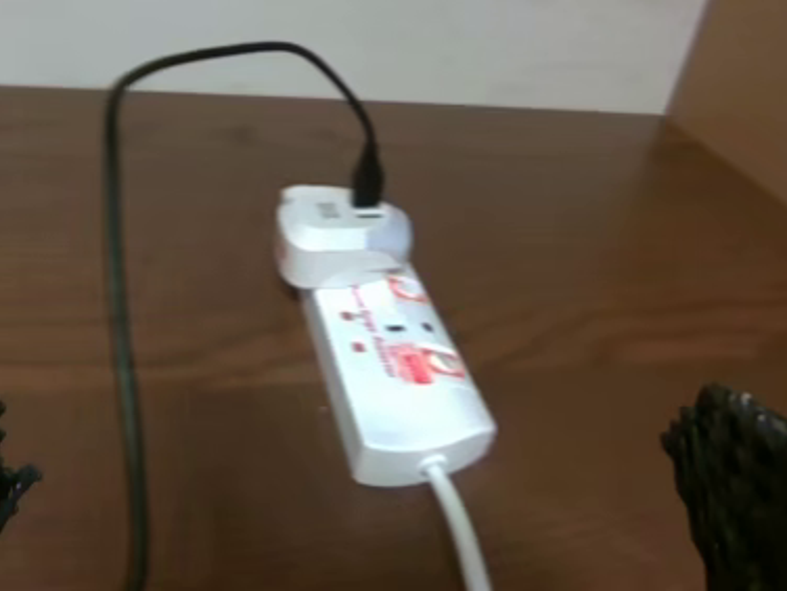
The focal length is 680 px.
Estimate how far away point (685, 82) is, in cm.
71.2
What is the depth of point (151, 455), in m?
0.284
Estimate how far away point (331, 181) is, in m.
0.506
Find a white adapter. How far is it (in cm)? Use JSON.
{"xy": [342, 244], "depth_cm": 34.3}
